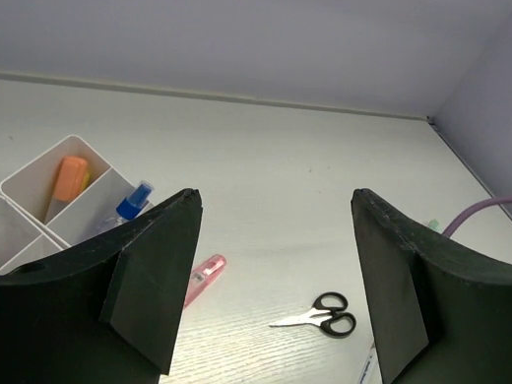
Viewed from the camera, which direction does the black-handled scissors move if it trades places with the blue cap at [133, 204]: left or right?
left

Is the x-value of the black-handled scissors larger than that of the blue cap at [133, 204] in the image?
yes

